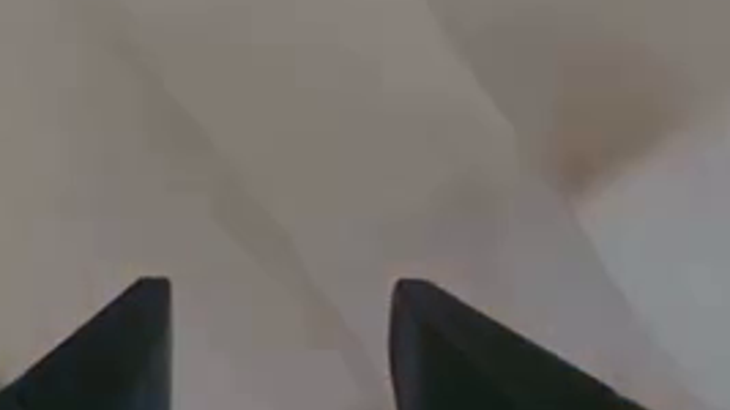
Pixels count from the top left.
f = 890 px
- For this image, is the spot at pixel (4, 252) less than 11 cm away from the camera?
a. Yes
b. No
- b.
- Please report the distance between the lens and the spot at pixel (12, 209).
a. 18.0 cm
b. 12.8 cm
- a.
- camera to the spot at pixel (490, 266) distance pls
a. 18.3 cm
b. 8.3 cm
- a.
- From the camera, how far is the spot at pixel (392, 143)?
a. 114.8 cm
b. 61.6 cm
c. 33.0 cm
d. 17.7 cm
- d.
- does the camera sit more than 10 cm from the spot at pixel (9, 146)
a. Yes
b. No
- a.
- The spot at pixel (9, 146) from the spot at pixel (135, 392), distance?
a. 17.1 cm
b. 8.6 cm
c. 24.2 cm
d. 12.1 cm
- d.
